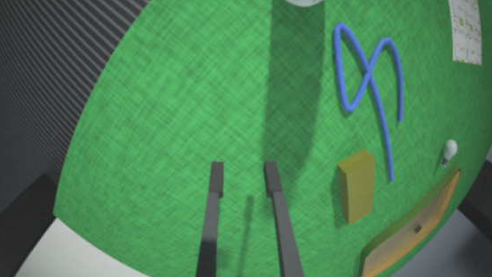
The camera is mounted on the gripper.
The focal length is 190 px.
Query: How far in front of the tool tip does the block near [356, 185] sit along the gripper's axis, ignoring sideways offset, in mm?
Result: 7 millimetres
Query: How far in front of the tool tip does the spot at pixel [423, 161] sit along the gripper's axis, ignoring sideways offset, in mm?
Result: 27 millimetres
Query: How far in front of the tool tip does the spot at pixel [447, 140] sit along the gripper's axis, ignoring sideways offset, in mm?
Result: 39 millimetres
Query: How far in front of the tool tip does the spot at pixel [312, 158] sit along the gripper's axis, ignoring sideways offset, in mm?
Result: 31 millimetres
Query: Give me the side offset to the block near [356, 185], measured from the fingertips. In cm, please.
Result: Right 11.5 centimetres
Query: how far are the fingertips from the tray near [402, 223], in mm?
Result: 352 millimetres
